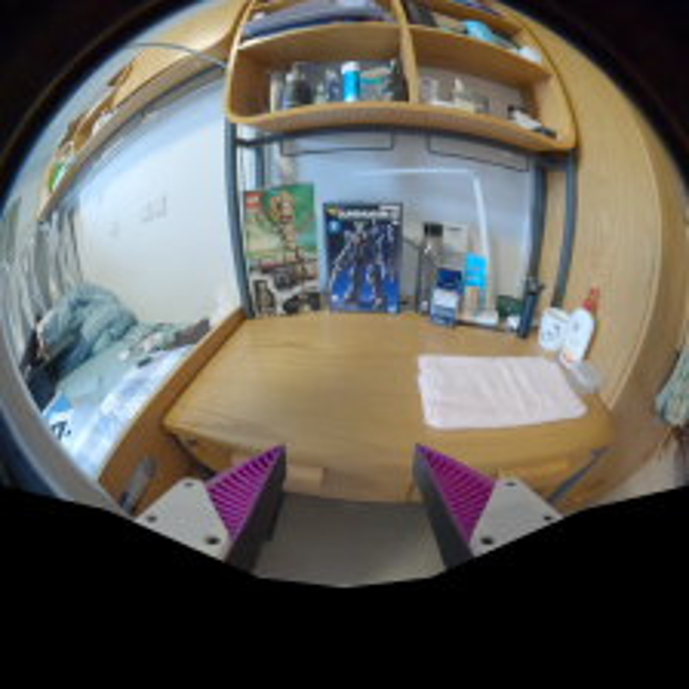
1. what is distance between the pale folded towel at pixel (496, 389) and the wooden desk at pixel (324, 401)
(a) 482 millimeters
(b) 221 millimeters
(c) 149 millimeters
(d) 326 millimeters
d
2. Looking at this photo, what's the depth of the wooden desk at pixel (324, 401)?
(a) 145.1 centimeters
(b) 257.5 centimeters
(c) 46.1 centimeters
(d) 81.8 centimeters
c
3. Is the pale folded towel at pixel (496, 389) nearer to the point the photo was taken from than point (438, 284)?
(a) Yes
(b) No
a
